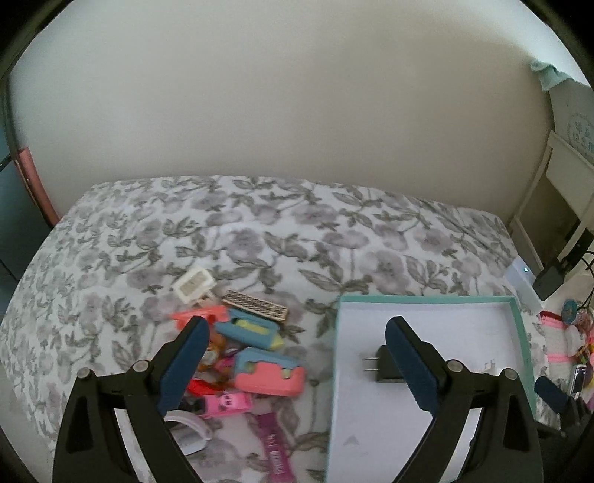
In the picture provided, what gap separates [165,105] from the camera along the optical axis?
39.4 cm

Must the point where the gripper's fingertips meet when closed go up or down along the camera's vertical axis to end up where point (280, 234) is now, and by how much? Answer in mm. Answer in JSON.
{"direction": "up", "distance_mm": 66}

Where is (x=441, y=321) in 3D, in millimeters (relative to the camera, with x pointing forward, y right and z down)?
(247, 191, 87)

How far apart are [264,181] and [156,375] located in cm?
44.2

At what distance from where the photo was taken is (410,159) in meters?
0.406

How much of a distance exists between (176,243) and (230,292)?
0.157 meters

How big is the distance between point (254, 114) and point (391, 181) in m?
0.323

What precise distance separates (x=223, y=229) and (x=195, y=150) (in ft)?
0.877

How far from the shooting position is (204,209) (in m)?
0.406

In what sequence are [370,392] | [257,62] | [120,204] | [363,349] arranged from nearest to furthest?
[370,392] → [363,349] → [257,62] → [120,204]

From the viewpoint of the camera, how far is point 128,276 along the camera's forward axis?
298mm

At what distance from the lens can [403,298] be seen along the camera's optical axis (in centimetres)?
24.7

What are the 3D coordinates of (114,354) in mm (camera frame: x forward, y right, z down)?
(219, -250, 137)

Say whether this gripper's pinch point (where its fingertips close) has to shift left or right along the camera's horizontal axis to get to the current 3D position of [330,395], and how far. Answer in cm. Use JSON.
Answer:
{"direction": "right", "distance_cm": 3.7}

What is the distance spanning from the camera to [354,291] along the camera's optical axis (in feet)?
0.938

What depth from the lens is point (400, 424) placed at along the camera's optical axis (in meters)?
0.173

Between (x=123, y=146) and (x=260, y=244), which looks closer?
(x=260, y=244)

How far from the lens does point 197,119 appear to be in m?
0.418

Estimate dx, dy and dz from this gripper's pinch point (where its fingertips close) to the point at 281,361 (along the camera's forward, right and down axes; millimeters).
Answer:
(75, -14, 69)

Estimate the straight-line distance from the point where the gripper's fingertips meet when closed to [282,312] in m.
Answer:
0.129

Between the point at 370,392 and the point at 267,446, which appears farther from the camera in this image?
the point at 370,392

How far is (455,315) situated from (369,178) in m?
0.329

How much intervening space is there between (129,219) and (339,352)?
489mm

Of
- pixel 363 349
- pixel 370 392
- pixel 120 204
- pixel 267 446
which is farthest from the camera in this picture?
pixel 120 204

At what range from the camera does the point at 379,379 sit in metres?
0.197

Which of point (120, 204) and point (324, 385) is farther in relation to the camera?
point (120, 204)

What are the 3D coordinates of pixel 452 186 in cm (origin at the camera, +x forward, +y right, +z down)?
(41.8, 36.0, -15.8)
